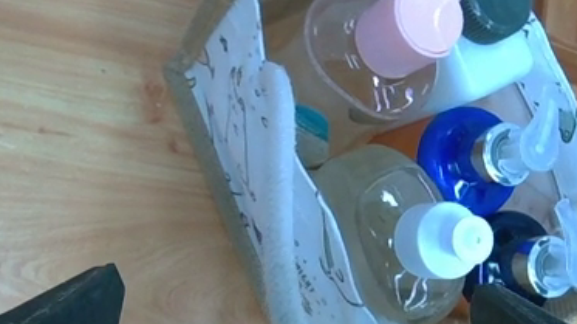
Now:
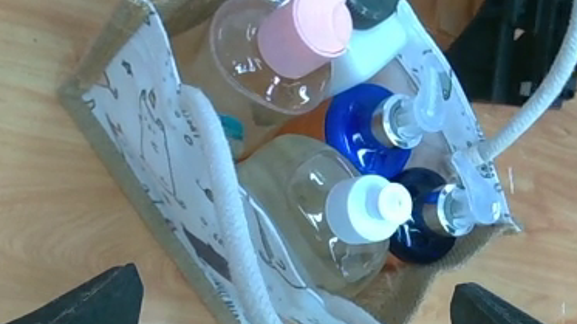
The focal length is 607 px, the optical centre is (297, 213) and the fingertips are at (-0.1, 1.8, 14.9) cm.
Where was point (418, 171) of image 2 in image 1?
[517, 216]
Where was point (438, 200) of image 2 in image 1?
[531, 252]
